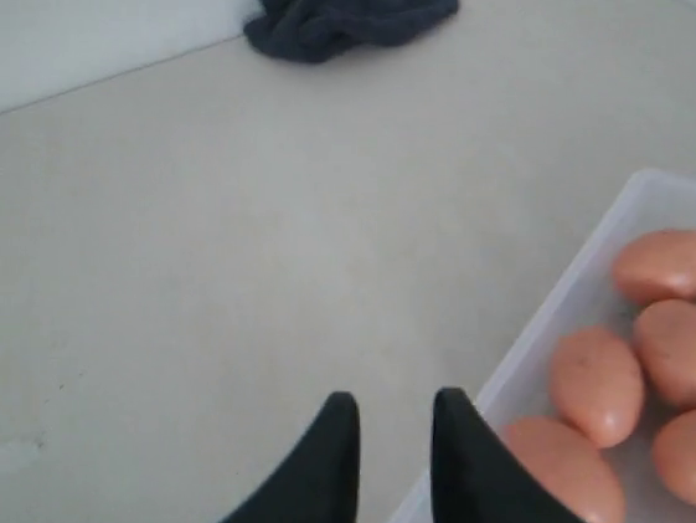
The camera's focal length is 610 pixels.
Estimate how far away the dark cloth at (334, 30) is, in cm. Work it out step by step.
True span ~ 17.6 cm
Edges: (245, 30), (424, 30)
Apparent span = 424 - 245 = 179 px
Distance = focal length * true span / apparent span = 610 * 17.6 / 179 = 60.0 cm
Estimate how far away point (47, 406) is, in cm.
36.2
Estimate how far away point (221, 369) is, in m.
0.363
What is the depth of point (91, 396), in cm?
36.2
